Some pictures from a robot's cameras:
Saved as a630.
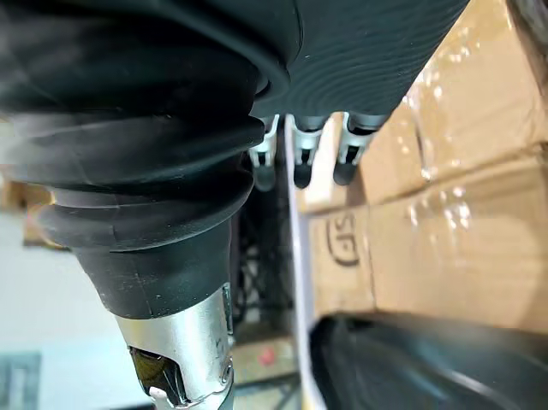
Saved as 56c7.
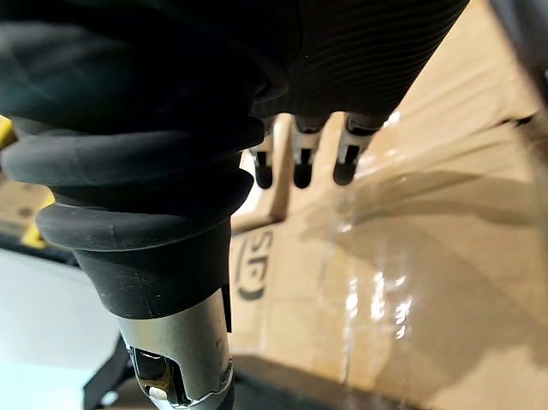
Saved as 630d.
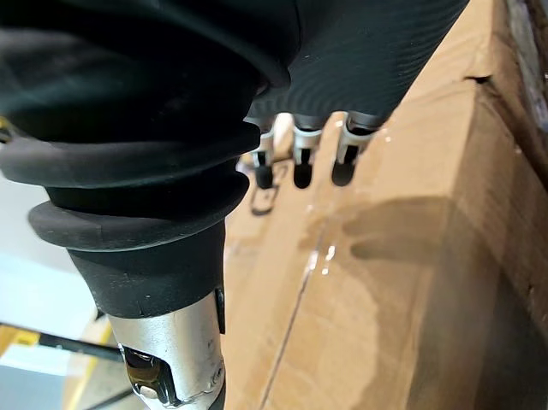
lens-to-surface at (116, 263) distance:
6.7 cm
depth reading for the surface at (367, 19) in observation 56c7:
6.0 cm
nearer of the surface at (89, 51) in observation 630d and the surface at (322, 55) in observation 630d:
the surface at (89, 51) in observation 630d
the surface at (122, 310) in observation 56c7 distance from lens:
6.9 cm
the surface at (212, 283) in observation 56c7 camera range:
7.9 cm
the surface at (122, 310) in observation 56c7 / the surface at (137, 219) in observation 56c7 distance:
3.0 cm
